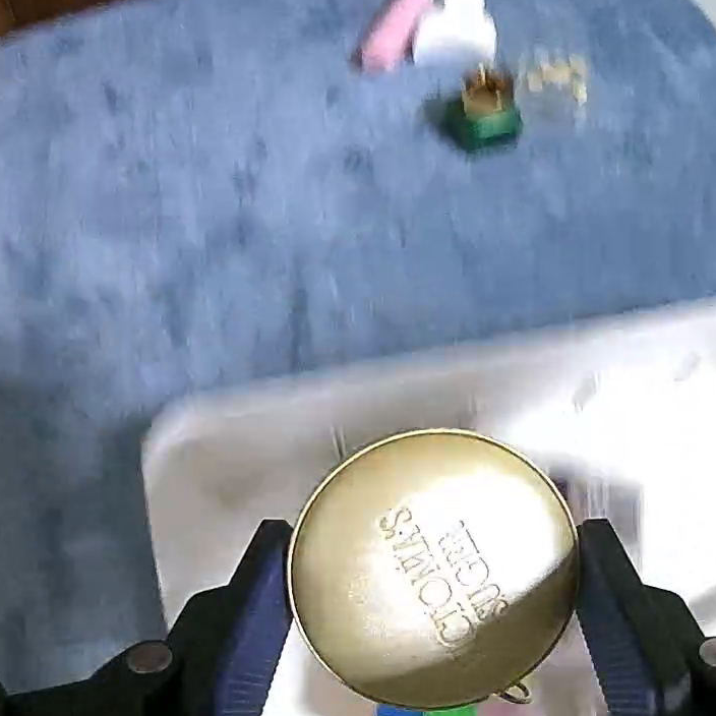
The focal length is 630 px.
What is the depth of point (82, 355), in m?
0.286
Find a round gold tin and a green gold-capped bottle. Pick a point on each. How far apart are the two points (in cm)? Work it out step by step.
Round gold tin: pixel (434, 586), depth: about 9.9 cm
Green gold-capped bottle: pixel (482, 115), depth: about 32.8 cm
Difference across the image: about 18.2 cm
Depth difference = 32.8 - 9.9 = 22.9 cm
Total distance = sqrt(difference across the image^2 + depth difference^2) = sqrt(18.2^2 + 22.9^2) = 29.3 cm
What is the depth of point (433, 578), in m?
0.099
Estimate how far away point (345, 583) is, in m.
0.099
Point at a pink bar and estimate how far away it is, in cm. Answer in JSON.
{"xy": [396, 23], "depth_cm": 36.7}
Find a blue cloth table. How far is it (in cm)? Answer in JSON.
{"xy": [185, 225], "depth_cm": 31.9}
